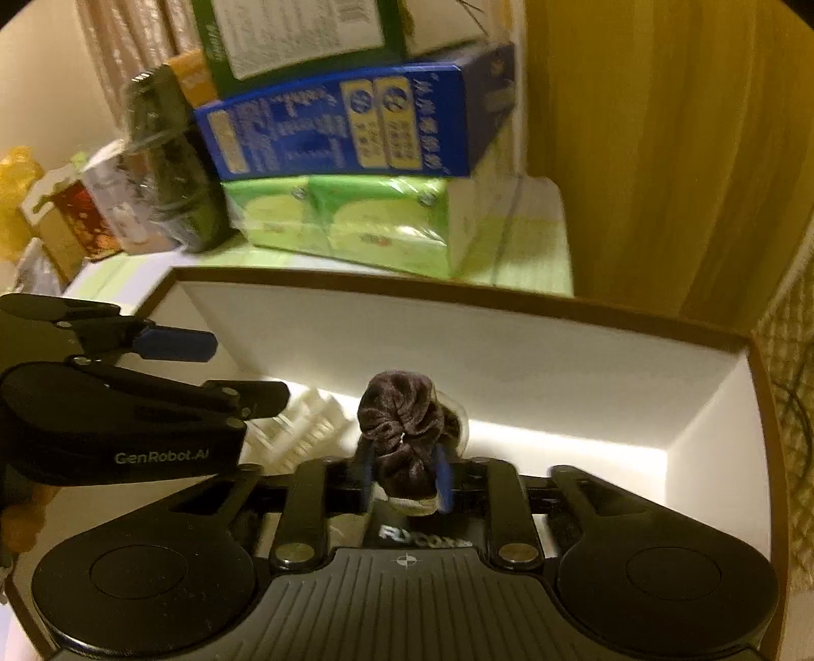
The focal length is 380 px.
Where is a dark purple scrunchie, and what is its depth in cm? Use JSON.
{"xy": [400, 412], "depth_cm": 12.4}
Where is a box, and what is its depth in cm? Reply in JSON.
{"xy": [431, 118], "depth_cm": 22.3}
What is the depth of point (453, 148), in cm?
23.6
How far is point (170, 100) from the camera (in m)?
0.269
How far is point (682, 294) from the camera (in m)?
0.494
